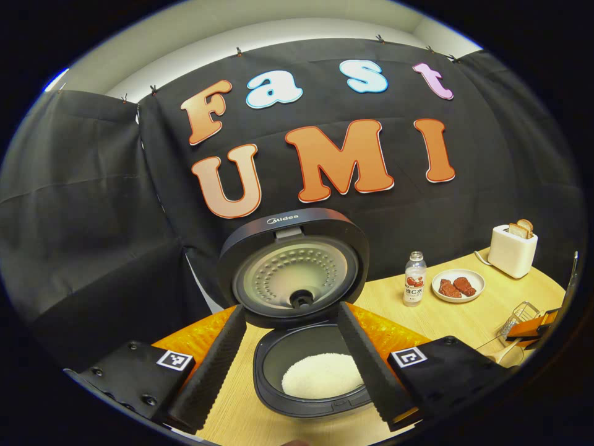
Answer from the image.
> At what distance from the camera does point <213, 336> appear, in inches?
~3.5in.
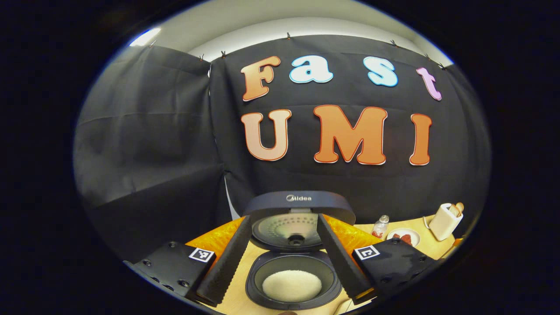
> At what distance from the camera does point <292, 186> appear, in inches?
~30.1in.
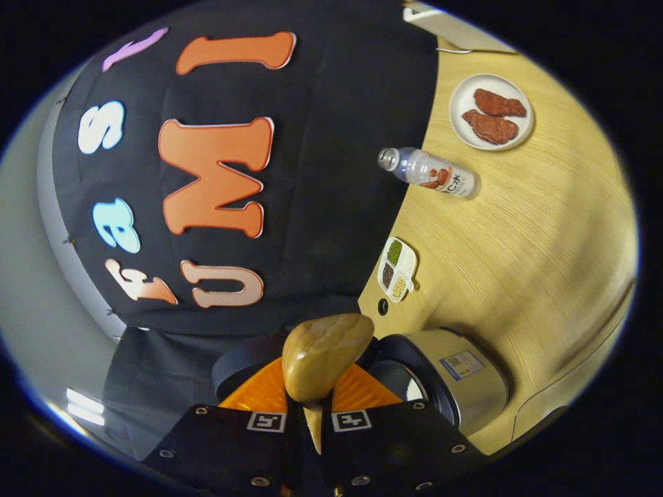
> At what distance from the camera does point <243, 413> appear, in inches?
~2.3in.
